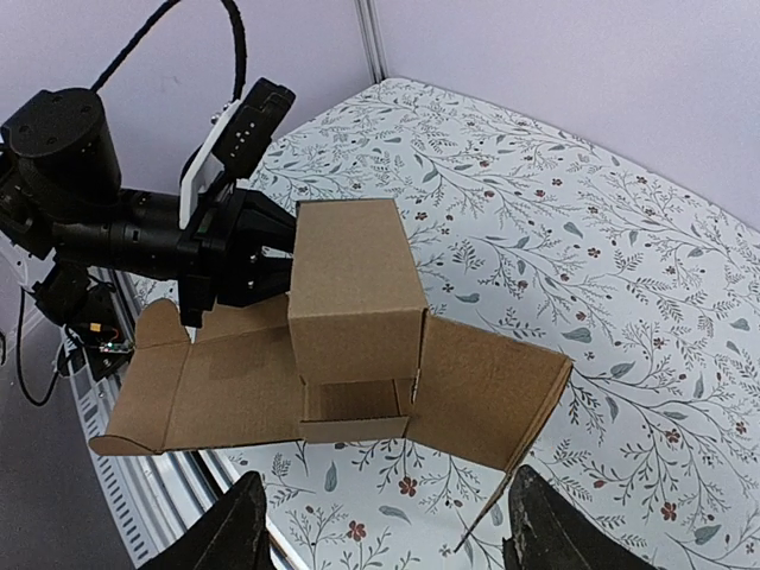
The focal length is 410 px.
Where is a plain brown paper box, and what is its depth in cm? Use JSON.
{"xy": [323, 368], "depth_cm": 17.7}
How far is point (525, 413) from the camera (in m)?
0.167
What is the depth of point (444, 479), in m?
0.335
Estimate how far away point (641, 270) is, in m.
0.430
